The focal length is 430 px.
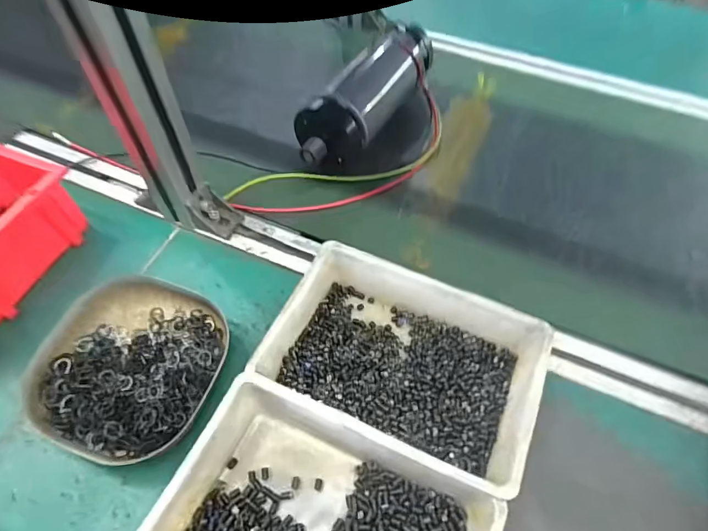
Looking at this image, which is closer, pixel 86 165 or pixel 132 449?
pixel 132 449

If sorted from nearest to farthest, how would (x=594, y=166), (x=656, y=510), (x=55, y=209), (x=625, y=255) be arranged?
(x=656, y=510) < (x=55, y=209) < (x=625, y=255) < (x=594, y=166)

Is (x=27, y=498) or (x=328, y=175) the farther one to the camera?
(x=328, y=175)

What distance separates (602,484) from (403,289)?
0.216 meters

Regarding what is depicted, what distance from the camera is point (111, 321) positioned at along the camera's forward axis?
39.2 centimetres

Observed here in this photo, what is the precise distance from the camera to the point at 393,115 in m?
0.547

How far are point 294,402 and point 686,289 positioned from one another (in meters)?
0.401

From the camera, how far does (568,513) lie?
32.3 centimetres

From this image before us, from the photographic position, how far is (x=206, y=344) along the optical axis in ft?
1.243

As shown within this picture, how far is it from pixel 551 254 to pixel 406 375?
20.3 cm

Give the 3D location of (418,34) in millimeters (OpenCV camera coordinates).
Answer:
(80, -287, 535)

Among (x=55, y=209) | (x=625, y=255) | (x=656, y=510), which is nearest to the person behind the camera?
(x=656, y=510)

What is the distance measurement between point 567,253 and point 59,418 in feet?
1.595

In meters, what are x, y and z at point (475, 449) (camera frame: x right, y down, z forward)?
(0.093, 0.140, 0.327)

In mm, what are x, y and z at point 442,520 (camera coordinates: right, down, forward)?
(62, 180, 304)

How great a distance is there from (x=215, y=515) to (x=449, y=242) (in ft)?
1.052

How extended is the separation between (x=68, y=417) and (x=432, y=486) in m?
0.288

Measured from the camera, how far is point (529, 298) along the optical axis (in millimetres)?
427

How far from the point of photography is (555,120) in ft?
1.903

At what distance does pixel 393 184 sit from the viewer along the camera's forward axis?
50.5cm

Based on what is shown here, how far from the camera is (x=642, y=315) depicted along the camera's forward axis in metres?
0.419

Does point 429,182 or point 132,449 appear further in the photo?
point 429,182

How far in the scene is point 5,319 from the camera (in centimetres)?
39.8
